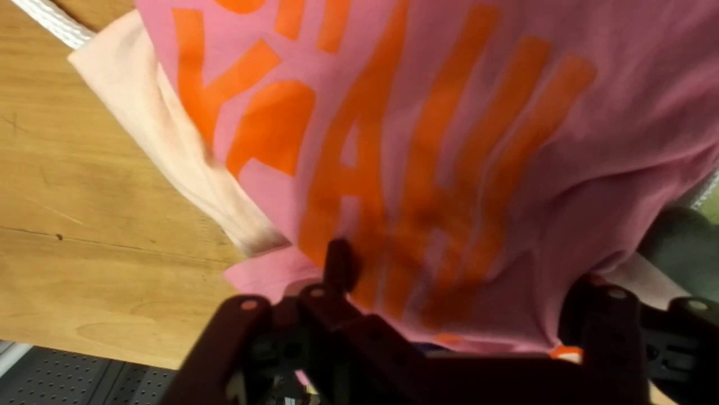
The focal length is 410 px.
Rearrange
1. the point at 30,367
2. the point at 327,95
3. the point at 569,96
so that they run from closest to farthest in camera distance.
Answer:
the point at 569,96, the point at 327,95, the point at 30,367

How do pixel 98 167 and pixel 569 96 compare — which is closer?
pixel 569 96

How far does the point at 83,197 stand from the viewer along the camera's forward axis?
300mm

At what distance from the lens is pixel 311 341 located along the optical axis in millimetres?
116

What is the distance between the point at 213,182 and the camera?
0.250m

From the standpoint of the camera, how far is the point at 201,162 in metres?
0.242

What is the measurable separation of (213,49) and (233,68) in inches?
0.46

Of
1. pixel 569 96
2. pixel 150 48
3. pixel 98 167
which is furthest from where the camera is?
pixel 98 167

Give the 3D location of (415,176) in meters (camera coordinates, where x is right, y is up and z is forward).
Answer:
(0.023, 0.011, 0.168)

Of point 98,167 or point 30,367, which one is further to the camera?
point 30,367

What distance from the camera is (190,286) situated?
337 millimetres

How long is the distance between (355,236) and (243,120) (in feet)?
0.241

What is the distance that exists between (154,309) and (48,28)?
0.232 metres

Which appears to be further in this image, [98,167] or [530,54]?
[98,167]

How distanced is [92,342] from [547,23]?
1.502ft

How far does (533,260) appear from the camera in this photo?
6.00 inches

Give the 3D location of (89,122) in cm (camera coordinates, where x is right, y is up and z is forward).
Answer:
(-17.3, 5.2, 26.3)

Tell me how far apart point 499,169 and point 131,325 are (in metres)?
0.364

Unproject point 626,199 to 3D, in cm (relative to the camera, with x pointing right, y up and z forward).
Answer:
(9.3, 0.2, 14.5)

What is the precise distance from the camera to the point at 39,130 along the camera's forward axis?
0.894ft

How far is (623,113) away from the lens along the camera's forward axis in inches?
5.59

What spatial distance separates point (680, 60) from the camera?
0.133 metres

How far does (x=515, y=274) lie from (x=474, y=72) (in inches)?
3.11
